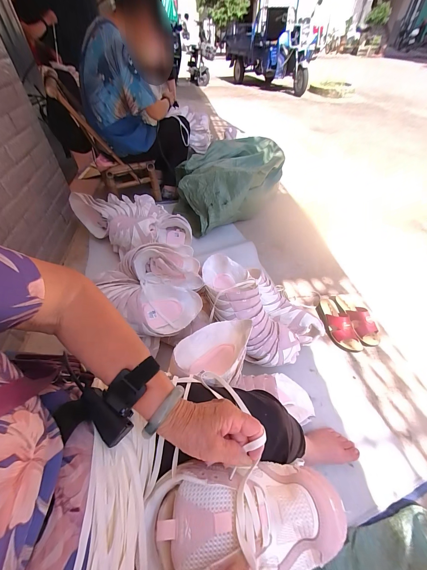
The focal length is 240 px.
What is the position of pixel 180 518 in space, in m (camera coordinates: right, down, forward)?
(-0.035, 0.252, 0.258)

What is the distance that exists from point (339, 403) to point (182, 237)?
0.907 metres

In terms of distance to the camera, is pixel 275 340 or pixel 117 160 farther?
pixel 117 160

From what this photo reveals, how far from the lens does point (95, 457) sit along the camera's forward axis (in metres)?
0.266

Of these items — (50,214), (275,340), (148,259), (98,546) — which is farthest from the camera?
(50,214)

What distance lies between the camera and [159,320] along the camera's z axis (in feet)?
2.347

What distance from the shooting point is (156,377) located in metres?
0.282

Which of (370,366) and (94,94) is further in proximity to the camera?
(94,94)

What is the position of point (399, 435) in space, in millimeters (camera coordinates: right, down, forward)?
(535, 432, 688)

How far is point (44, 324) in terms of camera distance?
265mm

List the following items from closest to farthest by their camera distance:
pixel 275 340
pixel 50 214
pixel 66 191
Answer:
pixel 275 340
pixel 50 214
pixel 66 191

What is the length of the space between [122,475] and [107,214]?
1038mm

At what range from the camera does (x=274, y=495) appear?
0.903 ft

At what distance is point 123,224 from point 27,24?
6.313 feet

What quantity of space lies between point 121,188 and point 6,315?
1.325 metres

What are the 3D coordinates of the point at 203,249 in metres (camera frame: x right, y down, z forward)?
(-0.049, -0.179, 1.220)

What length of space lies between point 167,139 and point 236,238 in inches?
26.28

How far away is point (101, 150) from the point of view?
1222mm

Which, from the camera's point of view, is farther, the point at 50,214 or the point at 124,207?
the point at 124,207

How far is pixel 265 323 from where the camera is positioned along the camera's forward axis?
72.7 cm

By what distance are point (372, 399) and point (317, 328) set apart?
0.274m

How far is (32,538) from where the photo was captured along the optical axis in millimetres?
188

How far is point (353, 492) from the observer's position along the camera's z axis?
1.944ft
